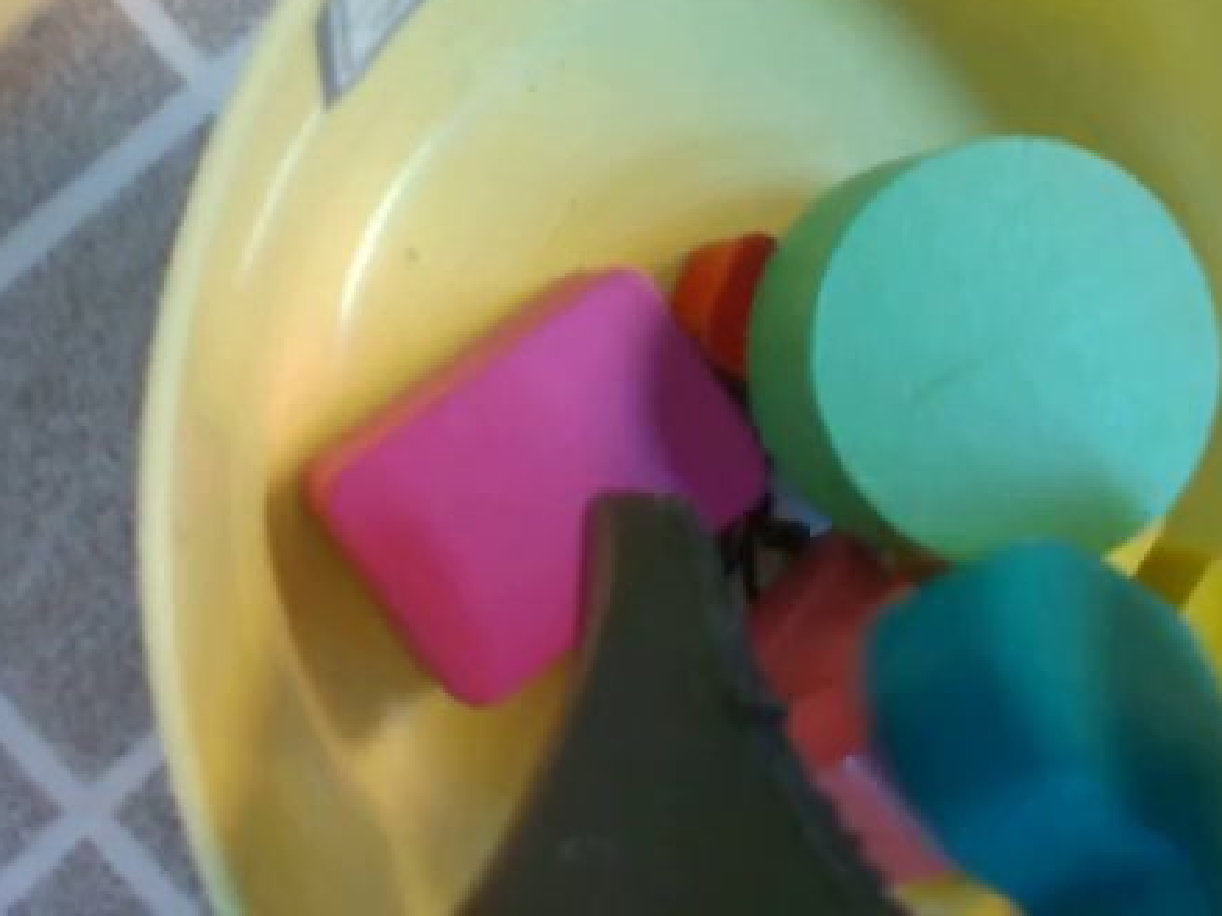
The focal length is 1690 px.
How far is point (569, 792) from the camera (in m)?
0.074
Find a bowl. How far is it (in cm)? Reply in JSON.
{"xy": [416, 137], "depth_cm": 15.1}
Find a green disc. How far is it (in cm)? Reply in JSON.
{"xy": [989, 346], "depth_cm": 13.7}
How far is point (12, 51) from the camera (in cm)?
14.9
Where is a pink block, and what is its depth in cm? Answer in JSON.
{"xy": [527, 469], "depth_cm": 14.3}
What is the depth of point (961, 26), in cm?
15.9
